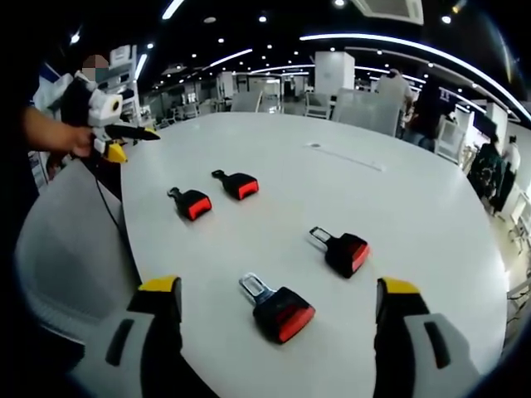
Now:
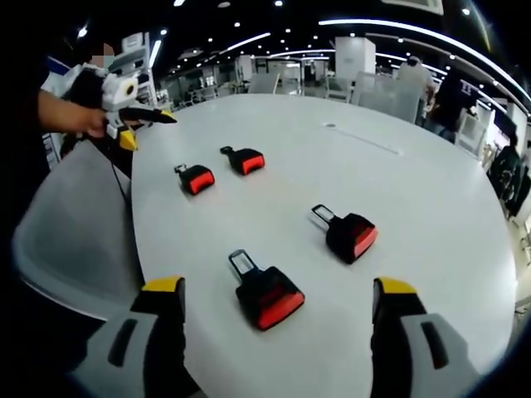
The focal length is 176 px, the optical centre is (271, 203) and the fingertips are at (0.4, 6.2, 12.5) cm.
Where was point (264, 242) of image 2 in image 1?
[267, 266]
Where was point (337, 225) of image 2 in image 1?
[334, 245]
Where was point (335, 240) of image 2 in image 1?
[334, 258]
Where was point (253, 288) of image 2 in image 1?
[269, 308]
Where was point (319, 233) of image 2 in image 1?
[318, 253]
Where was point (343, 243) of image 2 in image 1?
[341, 260]
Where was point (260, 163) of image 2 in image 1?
[255, 188]
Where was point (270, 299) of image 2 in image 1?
[285, 315]
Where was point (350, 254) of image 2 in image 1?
[348, 270]
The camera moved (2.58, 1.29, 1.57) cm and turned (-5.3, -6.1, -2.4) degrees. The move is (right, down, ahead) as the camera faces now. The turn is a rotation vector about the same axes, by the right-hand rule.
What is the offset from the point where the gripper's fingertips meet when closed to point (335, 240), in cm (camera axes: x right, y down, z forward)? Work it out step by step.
Same point in image 1: (334, 258)
Lens distortion: too large to triangulate
Depth ≈ 18.2 cm
Right of the camera ≈ 7.0 cm
Down from the camera ≈ 4.1 cm
Offset = (right, down, depth) − fingertips = (7.0, 4.1, 18.2) − (0.4, 6.2, 12.5) = (6.6, -2.1, 5.7) cm
Between the fingers? no
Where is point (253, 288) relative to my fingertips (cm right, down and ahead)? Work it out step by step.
Same point in image 1: (269, 308)
Lens distortion: large, but it has little effect on this depth
With the camera's turn undone = (269, 308) rotated by (5.3, 6.1, 2.4) degrees = (284, 288)
Shift in x = 284 − 253 = 31 px
Pixels from centre = 284 − 271 = 13 px
Depth = (focal length × move right − pixels from centre × move ahead) ÷ shift = (176 × 2.58 − 13 × 1.57) ÷ 31 = (454.08 − 20.41) ÷ 31 = 433.67 ÷ 31 = 14.0 cm
Right of the camera ≈ -1.6 cm
Down from the camera ≈ 7.5 cm
Offset = (right, down, depth) − fingertips = (-1.6, 7.5, 14.0) − (0.4, 6.2, 12.5) = (-2.0, 1.3, 1.5) cm
Between the fingers? maybe
